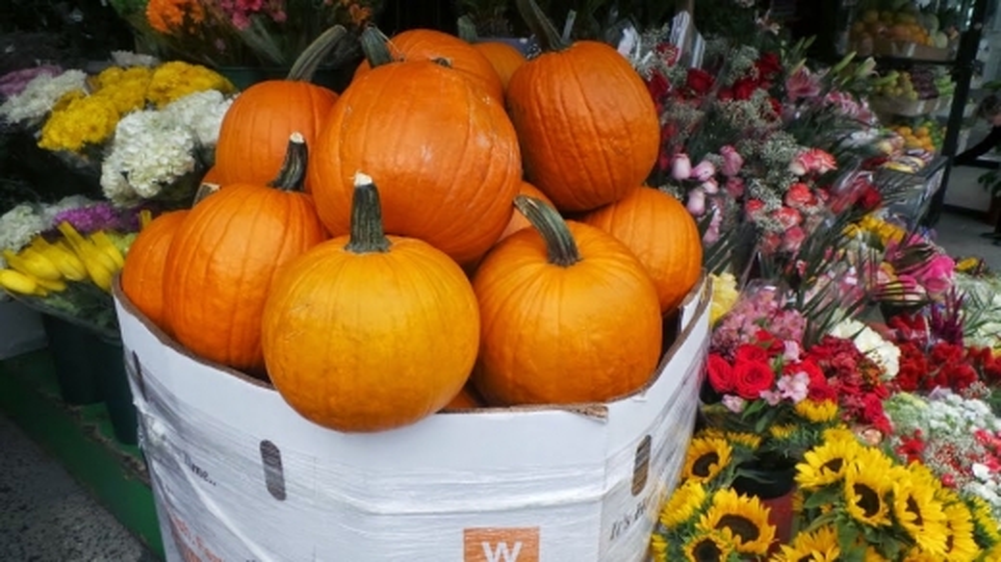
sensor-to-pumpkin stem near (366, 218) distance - 1.35 m
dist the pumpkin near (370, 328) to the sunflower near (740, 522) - 0.68 m
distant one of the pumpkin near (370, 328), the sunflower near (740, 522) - The sunflower
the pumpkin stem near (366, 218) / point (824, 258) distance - 1.37 m
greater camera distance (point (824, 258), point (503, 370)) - Point (824, 258)
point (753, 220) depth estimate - 2.34 m
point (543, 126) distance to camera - 1.69 m
